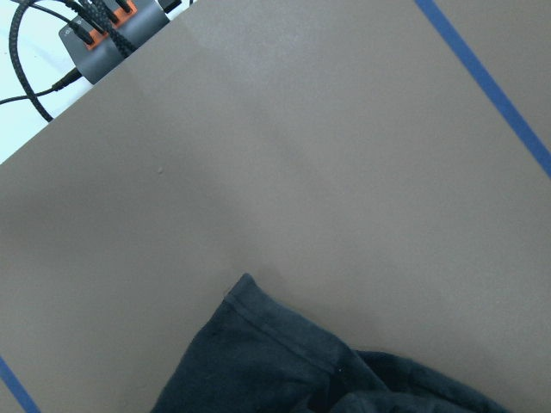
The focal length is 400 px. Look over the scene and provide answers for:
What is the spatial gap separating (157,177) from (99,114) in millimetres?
62

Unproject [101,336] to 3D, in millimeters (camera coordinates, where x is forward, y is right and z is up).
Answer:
(286, -126, -95)

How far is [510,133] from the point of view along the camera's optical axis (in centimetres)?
26.9

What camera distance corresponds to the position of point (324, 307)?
0.277 metres

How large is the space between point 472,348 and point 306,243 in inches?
5.26

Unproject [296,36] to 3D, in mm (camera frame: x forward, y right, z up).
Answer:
(278, 14, 118)

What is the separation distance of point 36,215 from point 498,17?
35.3cm

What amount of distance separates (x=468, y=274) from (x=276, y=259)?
0.132 m

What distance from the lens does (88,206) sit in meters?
0.287

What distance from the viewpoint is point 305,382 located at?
0.268 meters

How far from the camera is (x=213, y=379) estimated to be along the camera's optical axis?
278 mm

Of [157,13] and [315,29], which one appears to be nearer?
[315,29]

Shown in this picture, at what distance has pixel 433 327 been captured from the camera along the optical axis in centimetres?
27.3

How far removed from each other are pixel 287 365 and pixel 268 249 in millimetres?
79

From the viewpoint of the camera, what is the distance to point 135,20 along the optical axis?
0.318 meters

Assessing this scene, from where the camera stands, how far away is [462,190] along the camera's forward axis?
0.272 m

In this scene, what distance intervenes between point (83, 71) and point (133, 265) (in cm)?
17.1

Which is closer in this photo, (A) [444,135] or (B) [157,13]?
(A) [444,135]

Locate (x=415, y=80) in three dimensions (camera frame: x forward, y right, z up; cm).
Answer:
(27.4, 9.5, 8.6)

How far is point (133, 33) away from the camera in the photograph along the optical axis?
0.318 meters

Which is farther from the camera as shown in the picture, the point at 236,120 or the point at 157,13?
the point at 157,13
